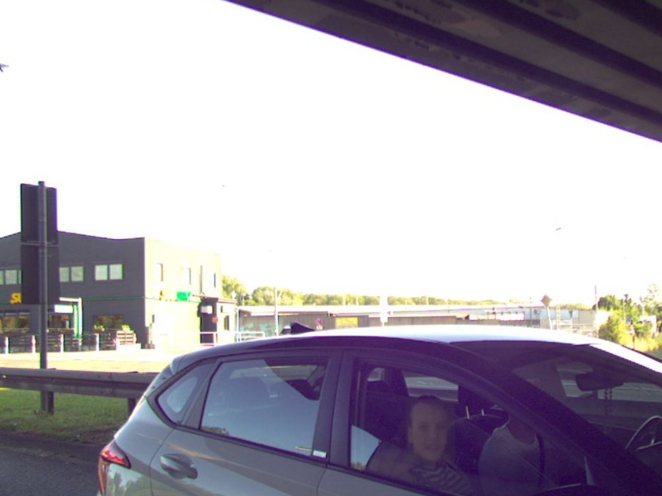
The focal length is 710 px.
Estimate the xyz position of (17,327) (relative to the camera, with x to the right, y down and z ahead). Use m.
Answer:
(-22.30, 5.67, 52.09)

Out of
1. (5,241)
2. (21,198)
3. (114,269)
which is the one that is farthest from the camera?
(5,241)

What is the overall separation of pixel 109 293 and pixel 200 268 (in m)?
7.98

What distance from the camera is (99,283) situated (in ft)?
163

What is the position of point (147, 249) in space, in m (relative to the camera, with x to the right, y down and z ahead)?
(-12.29, 0.21, 49.16)

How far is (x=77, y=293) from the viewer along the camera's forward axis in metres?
50.2

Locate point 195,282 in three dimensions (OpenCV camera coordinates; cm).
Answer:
(-1010, 266, 5445)

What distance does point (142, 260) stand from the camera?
1924 inches

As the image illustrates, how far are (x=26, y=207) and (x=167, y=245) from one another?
39.9 m

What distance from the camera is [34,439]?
8714 mm

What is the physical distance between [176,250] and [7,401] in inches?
1548

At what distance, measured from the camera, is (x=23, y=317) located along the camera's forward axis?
176 feet

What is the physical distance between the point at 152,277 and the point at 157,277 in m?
0.90

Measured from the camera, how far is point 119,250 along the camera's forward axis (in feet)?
162

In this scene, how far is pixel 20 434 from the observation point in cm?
909

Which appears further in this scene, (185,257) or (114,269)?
(185,257)

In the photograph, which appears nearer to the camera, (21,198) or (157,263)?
(21,198)

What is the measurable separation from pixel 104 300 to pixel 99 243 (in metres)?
3.79

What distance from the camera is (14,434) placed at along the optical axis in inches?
356

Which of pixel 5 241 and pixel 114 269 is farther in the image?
pixel 5 241

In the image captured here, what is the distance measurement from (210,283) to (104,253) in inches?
393

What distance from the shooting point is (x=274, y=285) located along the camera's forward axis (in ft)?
258

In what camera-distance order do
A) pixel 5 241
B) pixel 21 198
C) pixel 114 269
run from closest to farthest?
pixel 21 198, pixel 114 269, pixel 5 241
